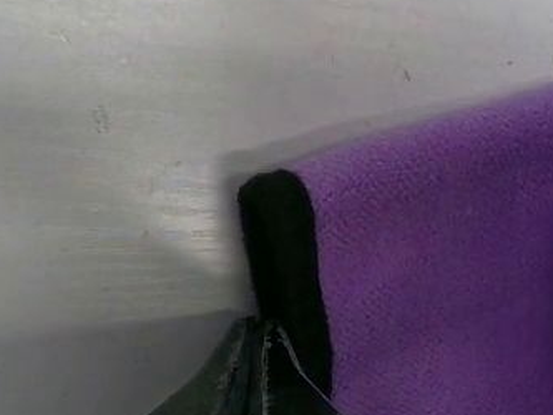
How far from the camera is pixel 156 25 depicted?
13.0cm

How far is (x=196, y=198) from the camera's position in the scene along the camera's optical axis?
142 mm

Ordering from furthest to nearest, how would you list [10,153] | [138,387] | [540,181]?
[540,181] → [138,387] → [10,153]

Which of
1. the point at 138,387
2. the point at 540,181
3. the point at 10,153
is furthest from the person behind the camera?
the point at 540,181

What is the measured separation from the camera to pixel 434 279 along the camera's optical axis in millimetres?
161

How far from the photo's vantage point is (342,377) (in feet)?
0.508

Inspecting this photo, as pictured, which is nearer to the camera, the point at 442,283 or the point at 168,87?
the point at 168,87

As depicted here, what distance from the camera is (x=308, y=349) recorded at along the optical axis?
5.78 inches

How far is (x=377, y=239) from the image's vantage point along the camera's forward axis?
151mm

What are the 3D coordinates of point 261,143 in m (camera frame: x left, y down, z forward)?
(0.003, -0.014, 0.145)

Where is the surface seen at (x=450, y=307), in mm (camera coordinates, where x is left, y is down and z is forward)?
(-45, 26, 165)

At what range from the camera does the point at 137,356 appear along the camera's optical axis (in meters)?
0.144

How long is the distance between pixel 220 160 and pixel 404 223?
0.152ft

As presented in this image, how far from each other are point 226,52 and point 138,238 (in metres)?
0.043

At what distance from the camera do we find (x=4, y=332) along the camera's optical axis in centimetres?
13.2

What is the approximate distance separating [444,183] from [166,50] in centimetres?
7.2

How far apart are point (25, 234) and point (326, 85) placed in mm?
72

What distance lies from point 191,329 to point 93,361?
0.022 metres

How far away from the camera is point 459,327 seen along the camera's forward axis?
0.168 m

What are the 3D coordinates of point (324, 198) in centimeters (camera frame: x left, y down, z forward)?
(-1.1, -0.2, 14.3)

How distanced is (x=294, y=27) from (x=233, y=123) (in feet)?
0.082

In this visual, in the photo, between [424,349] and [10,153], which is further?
[424,349]

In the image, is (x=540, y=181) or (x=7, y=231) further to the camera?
(x=540, y=181)
